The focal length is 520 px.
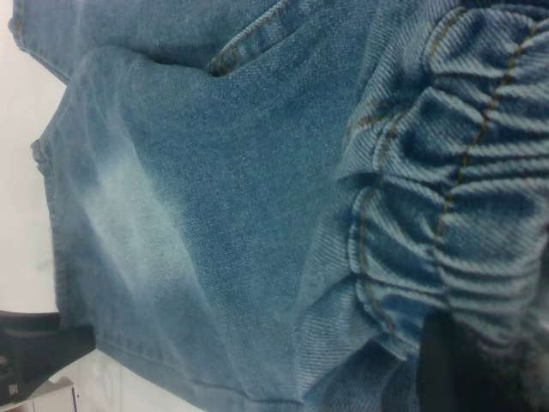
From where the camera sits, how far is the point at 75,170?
40.4cm

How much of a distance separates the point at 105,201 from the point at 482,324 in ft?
0.982

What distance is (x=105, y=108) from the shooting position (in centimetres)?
33.0

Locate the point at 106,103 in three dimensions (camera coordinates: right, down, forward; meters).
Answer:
(-0.101, -0.067, 0.327)

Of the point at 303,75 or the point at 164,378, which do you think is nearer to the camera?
the point at 303,75

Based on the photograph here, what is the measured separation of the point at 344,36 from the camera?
186 millimetres

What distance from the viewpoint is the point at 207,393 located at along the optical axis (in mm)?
308

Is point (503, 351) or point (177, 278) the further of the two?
point (177, 278)

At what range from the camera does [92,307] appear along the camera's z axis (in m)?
0.428

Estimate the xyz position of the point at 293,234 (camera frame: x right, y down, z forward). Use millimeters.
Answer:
(11, 11, 231)

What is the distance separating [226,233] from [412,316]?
13.6 centimetres

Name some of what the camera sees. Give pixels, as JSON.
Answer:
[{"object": "ruffles", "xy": [463, 172]}]

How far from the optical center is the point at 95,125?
1.162 ft

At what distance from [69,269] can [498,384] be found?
0.407 meters

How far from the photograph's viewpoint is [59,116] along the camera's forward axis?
16.21 inches

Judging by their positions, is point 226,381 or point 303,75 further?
point 226,381

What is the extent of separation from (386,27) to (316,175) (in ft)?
0.225

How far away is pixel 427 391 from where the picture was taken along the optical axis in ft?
0.303
